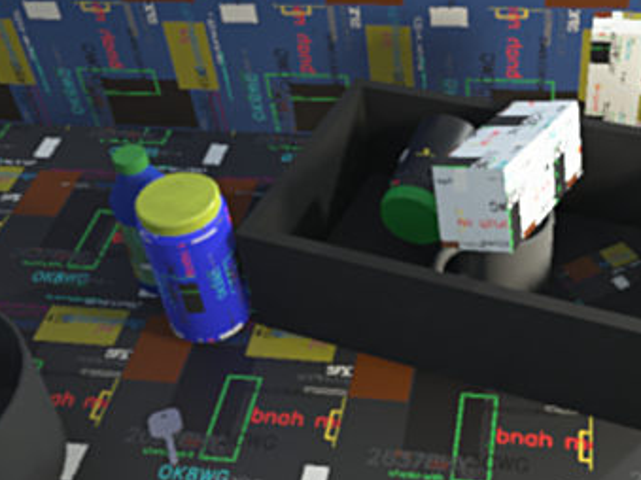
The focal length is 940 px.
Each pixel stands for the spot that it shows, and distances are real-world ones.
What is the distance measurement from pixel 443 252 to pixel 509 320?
5.02 inches

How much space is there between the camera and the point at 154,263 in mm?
850

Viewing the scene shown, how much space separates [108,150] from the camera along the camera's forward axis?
1164 millimetres

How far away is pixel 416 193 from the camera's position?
2.745ft

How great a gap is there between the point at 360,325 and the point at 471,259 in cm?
12.4

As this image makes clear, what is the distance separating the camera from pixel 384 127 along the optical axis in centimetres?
101.2

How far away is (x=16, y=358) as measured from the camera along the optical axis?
0.848 m

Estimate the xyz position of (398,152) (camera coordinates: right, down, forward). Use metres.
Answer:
(0.085, -0.097, 1.027)

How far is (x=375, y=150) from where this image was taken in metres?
1.040

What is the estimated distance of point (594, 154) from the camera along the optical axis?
90.9 centimetres

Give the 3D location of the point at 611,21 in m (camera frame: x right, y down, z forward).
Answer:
(0.290, -0.218, 0.912)

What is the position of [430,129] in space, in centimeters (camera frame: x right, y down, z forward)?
(10.5, -10.6, 89.0)

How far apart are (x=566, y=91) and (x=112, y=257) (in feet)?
2.200

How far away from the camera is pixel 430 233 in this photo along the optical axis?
2.822ft

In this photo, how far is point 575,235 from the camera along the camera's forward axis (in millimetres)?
949
